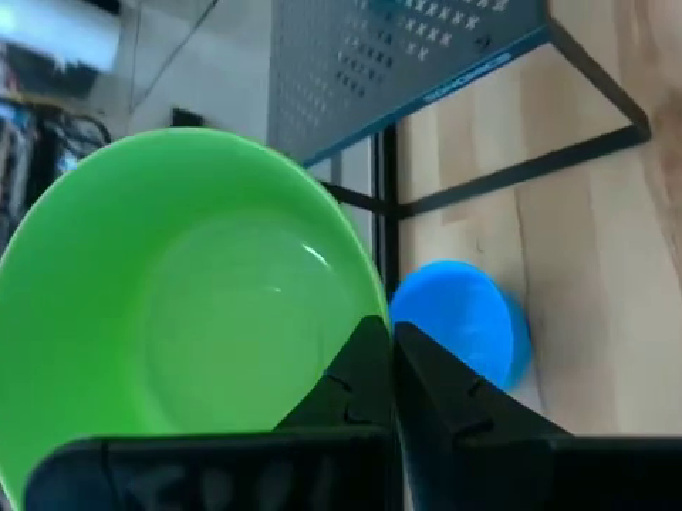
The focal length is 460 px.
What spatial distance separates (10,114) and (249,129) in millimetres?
1365

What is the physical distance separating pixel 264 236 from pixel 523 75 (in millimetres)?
308

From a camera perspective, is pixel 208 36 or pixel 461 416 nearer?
pixel 461 416

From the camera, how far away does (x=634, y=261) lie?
28.8 cm

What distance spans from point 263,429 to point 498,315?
24.8 cm

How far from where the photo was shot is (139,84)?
414.0cm

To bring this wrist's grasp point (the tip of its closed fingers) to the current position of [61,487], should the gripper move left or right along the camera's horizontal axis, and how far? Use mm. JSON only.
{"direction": "left", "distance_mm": 36}

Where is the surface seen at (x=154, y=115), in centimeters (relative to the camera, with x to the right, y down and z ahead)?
(-156.5, -117.4, 389.5)

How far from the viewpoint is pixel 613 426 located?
284 millimetres

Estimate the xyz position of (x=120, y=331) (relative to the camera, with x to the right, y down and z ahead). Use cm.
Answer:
(-7.7, 2.7, 16.1)

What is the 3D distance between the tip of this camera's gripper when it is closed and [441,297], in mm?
283

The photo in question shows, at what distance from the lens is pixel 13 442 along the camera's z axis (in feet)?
0.43

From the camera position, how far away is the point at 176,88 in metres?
3.60

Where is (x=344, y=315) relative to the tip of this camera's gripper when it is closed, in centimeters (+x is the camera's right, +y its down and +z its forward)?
(-1.2, -0.1, 4.0)

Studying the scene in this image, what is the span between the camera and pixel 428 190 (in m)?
0.43

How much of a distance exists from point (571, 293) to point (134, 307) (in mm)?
280

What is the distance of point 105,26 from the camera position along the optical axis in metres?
3.93

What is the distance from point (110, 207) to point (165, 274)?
0.107ft

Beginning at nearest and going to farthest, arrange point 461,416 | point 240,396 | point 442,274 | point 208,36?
1. point 461,416
2. point 240,396
3. point 442,274
4. point 208,36

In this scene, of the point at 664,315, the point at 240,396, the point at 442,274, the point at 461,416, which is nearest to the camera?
the point at 461,416

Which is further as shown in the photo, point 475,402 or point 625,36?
point 625,36

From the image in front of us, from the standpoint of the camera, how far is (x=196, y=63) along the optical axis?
133.55 inches

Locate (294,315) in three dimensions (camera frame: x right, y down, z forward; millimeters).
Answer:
(-16, 20, 156)

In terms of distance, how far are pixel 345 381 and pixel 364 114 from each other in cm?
23.2

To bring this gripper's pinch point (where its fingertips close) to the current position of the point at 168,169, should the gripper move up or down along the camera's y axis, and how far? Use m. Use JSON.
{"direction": "up", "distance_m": 0.045}

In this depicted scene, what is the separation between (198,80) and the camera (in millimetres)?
3322
